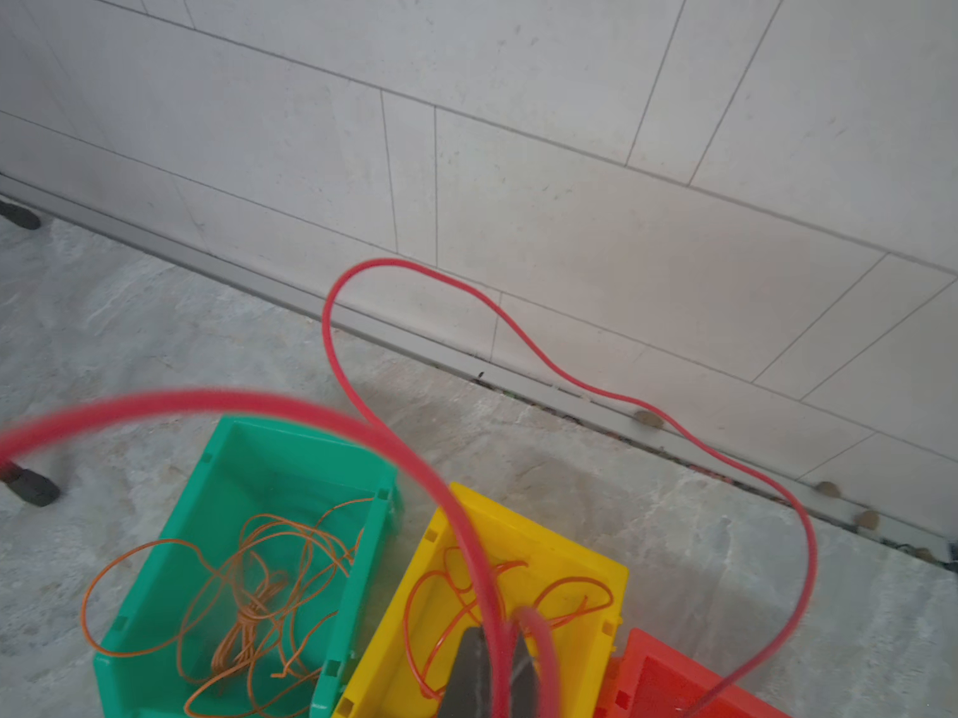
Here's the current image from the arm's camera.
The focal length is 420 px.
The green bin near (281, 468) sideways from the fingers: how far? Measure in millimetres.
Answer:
Left by 160 mm
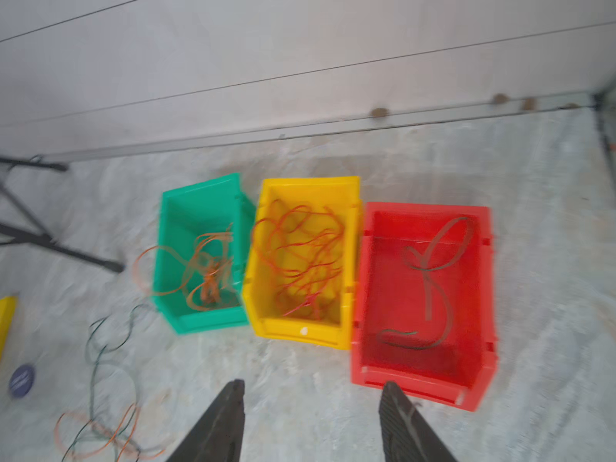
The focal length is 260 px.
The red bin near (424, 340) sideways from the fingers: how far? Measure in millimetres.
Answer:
Right by 134 mm
